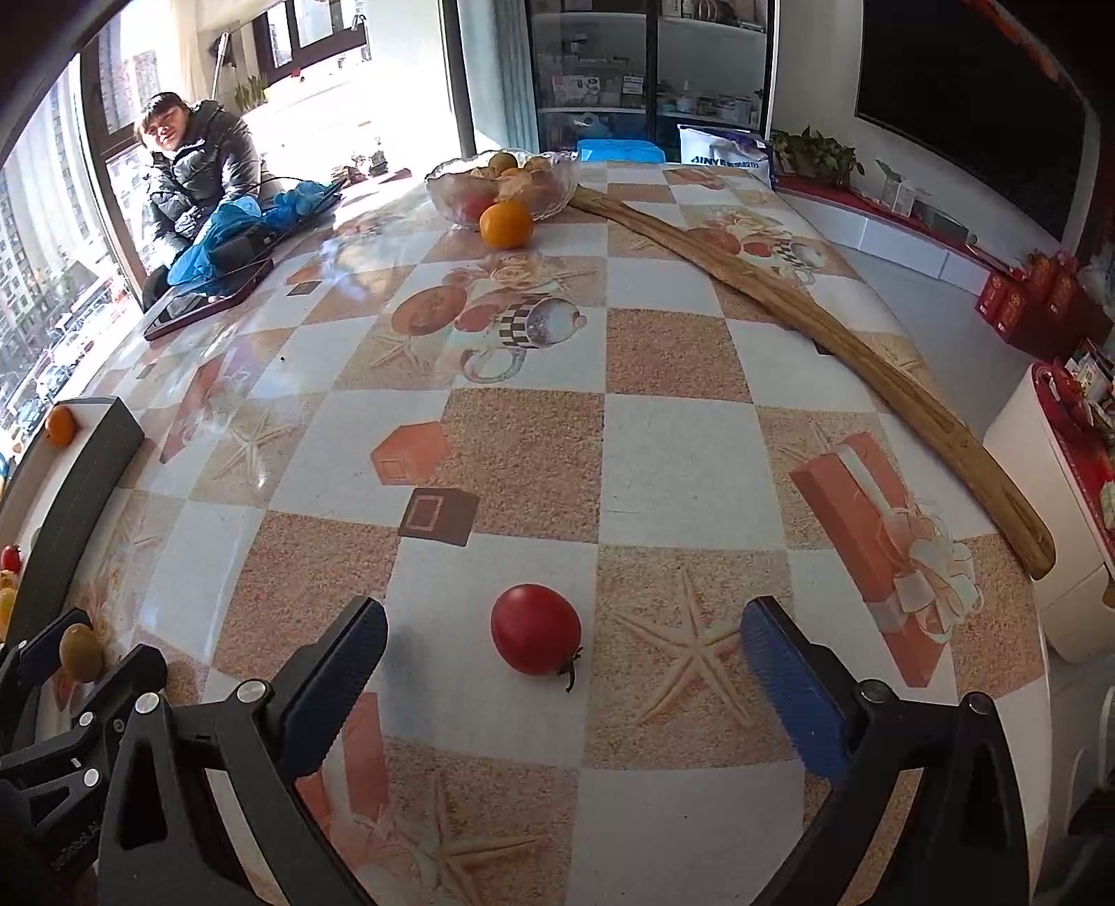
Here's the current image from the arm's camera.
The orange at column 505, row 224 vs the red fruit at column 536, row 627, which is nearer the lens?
Going with the red fruit.

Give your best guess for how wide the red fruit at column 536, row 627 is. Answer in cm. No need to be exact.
2 cm

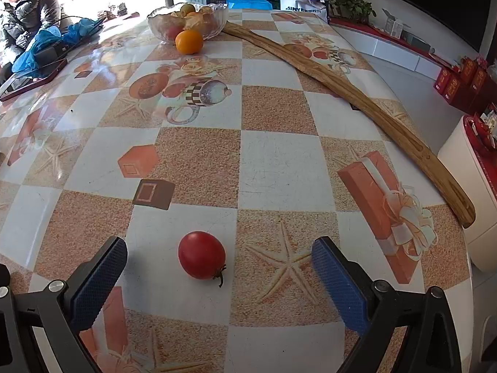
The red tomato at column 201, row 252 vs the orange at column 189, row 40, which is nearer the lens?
Going with the red tomato.

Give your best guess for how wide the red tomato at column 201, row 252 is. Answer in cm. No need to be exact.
2 cm

